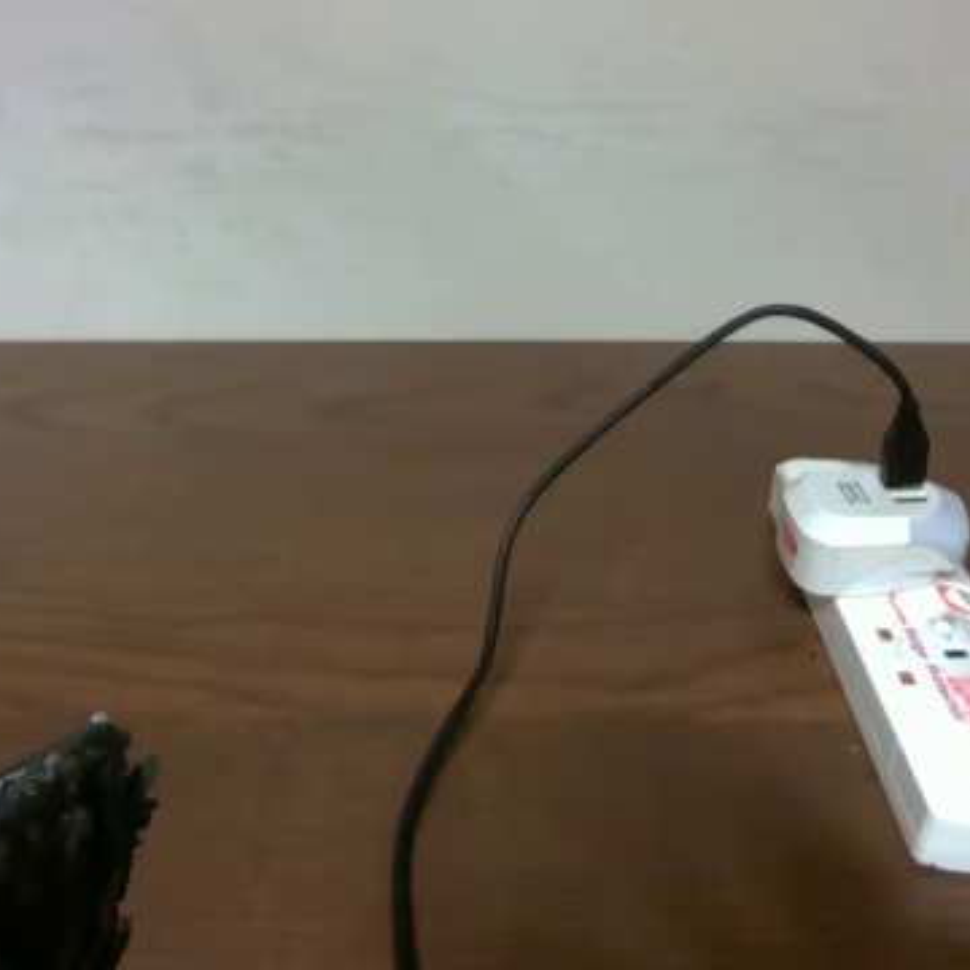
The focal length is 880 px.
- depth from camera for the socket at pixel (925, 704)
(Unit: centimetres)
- Approximately 29.0 cm
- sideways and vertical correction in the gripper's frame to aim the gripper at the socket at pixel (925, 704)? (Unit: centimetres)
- Right 12.4 cm, then down 11.7 cm
